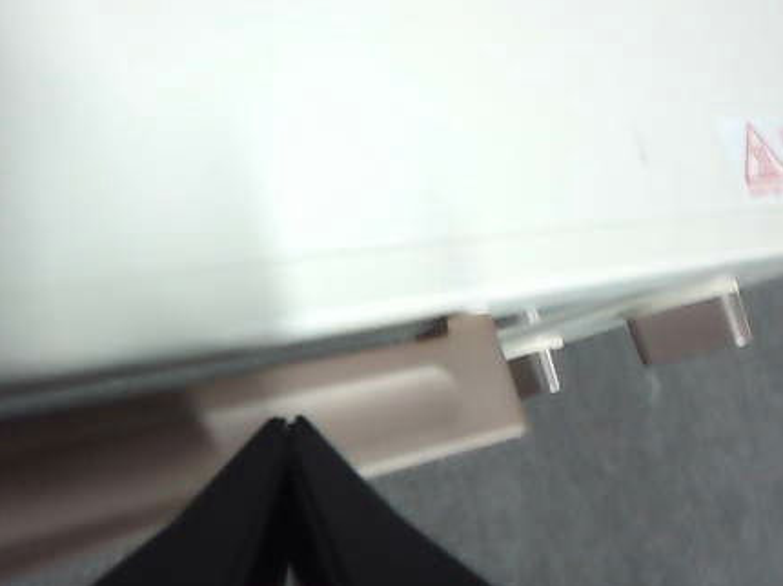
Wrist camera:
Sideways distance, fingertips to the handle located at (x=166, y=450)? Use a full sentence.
Laterally, the handle located at (x=166, y=450) lies away from the gripper tips by 2.1 cm left.

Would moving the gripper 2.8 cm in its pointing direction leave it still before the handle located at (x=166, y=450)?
No.

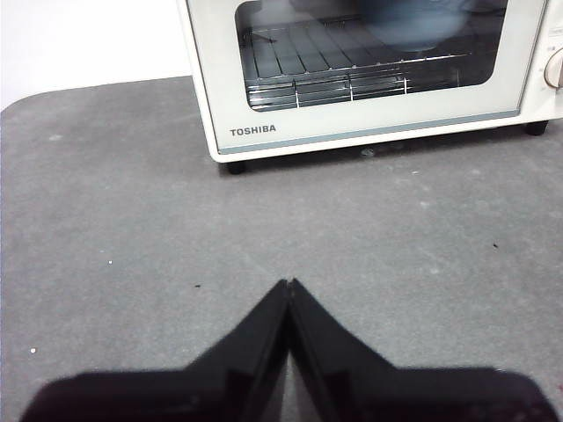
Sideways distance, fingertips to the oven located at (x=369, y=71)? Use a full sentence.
Laterally, the oven located at (x=369, y=71) lies away from the gripper tips by 7.0 cm right.

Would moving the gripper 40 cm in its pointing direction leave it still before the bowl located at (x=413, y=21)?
No.

